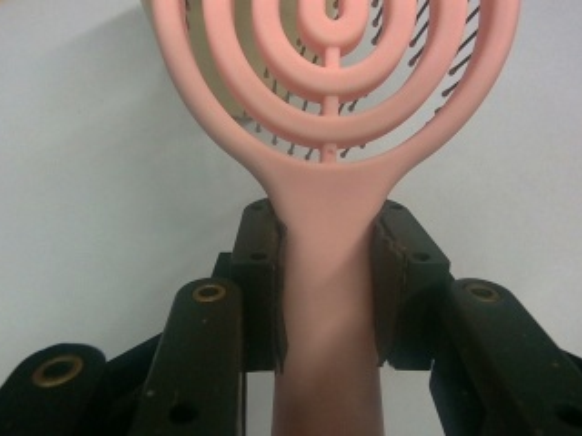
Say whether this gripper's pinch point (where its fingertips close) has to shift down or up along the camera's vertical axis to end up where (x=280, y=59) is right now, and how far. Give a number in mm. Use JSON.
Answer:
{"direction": "up", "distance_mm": 39}

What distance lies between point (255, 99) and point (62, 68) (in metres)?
0.232

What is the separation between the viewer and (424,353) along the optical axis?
0.068m

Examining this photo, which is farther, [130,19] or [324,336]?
[130,19]

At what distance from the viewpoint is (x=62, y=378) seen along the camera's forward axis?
6.0 centimetres

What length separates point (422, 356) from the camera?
68 mm

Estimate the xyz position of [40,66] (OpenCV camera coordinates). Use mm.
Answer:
(-160, -97, 249)

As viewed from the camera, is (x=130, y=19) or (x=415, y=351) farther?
(x=130, y=19)

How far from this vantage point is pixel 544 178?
0.213m

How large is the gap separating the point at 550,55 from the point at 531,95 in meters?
0.037

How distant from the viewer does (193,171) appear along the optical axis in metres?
0.216

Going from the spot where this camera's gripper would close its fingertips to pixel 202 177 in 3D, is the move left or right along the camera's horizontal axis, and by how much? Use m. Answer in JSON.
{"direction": "left", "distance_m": 0.056}

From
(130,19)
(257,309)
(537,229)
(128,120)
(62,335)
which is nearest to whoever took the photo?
(257,309)

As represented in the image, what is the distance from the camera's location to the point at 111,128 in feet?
0.749

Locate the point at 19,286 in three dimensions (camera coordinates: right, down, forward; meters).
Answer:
(-0.133, 0.033, 0.190)

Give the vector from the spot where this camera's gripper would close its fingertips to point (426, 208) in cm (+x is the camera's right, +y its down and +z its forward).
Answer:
(6.2, -1.3, 9.2)

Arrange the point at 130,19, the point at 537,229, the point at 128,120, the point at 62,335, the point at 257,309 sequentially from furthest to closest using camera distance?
the point at 130,19, the point at 128,120, the point at 537,229, the point at 62,335, the point at 257,309

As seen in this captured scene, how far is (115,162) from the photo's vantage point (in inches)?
8.61

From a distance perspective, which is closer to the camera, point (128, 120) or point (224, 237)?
point (224, 237)

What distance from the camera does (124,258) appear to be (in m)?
0.196

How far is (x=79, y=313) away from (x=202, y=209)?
0.077 meters

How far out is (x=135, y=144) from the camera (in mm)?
223

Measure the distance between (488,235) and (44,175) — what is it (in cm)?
23.9

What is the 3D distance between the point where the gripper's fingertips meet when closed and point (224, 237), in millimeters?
96

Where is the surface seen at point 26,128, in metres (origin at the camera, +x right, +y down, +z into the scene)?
(-0.156, -0.053, 0.229)

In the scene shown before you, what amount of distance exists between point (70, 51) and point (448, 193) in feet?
0.821
